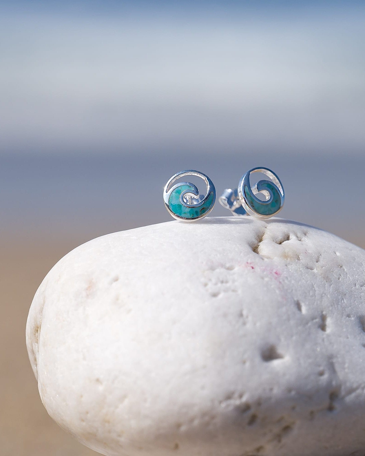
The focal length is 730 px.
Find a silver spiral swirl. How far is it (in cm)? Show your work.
Pixel: (188, 197)
Opposite edges: (163, 194), (215, 200)
Size in pixels = √((215 - 163)² + (200 - 194)²) = 52 px
Actual size ≈ 1.0 cm
Distance = focal length · actual size / size in pixels = 730 · 1.0 / 52 = 14.0 cm
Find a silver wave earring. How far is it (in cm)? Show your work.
Pixel: (250, 198)
Opposite edges: (220, 202), (283, 190)
Size in pixels = √((283 - 220)² + (202 - 190)²) = 64 px
Actual size ≈ 1.3 cm
Distance = focal length · actual size / size in pixels = 730 · 1.3 / 64 = 14.8 cm
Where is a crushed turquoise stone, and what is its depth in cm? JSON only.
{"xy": [183, 208], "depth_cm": 14.2}
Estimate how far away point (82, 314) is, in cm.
12.7
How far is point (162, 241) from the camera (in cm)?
13.5
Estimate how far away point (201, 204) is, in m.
0.141
